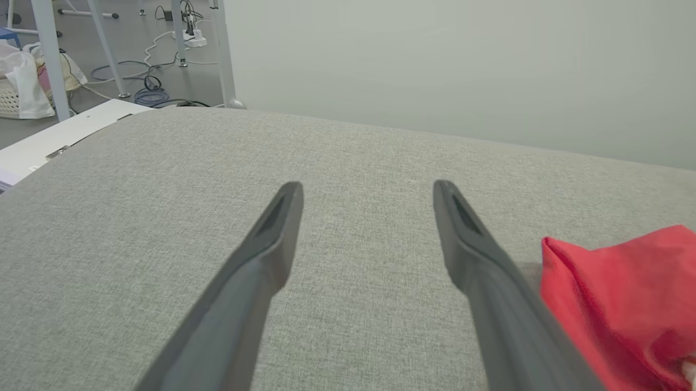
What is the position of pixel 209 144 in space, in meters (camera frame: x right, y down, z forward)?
(-0.147, -0.055, 0.348)

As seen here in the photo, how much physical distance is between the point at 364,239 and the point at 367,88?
0.445m

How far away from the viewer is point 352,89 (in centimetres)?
63.4

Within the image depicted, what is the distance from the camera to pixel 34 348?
0.185m

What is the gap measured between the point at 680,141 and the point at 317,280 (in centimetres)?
75.0

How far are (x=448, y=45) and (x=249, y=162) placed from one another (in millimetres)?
418

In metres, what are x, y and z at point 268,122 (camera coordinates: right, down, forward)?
(-0.099, -0.091, 0.406)

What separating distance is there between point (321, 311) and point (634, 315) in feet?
0.561

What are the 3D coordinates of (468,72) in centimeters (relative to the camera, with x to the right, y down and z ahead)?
(21.7, -22.1, 57.0)

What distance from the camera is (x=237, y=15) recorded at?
0.583m

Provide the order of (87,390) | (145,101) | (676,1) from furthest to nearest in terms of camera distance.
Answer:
(145,101) → (676,1) → (87,390)

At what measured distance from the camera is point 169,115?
16.21 inches

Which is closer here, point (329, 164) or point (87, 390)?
point (87, 390)

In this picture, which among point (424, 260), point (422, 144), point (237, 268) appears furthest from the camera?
point (422, 144)

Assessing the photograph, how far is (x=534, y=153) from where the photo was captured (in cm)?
38.7

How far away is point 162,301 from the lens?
0.689ft

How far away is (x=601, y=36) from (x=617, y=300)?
51.3 centimetres

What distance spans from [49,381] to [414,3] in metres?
0.598

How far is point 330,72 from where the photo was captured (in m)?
0.619

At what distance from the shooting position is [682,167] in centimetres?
60.6

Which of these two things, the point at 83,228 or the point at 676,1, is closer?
the point at 83,228

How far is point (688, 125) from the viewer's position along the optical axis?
0.556 metres

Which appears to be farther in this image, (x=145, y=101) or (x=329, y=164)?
(x=145, y=101)
